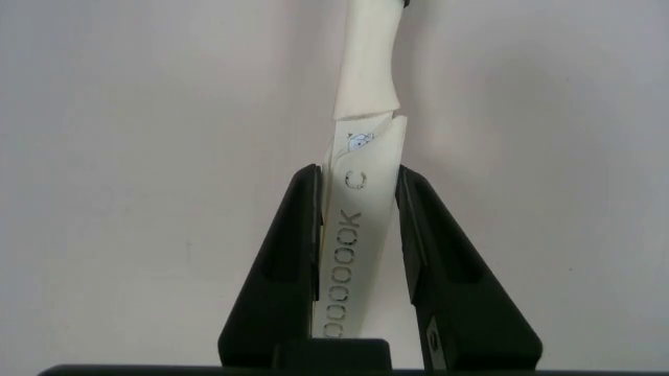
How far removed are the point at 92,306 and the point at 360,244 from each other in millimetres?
169

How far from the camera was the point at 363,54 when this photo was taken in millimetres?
116

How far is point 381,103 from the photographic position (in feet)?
0.39

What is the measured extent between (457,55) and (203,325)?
207 millimetres

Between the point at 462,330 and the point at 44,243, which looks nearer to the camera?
the point at 462,330

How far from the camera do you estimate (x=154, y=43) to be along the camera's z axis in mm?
189

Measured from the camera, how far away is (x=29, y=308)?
0.19m

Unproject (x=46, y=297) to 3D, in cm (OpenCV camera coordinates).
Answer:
(-16.2, 6.1, 19.3)

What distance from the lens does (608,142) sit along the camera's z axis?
191 millimetres

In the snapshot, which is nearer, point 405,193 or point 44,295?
point 405,193

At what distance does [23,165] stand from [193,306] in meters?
0.12

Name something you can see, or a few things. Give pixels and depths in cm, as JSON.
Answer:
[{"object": "white knife", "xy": [368, 124], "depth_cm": 11.9}]

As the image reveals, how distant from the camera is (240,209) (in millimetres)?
193

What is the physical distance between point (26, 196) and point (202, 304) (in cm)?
11.4

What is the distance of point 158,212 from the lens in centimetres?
19.2

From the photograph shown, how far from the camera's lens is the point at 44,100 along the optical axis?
187 millimetres

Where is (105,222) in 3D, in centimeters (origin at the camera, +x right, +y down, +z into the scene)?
(-12.7, 1.9, 19.1)

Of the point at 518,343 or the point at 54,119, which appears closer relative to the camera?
the point at 518,343
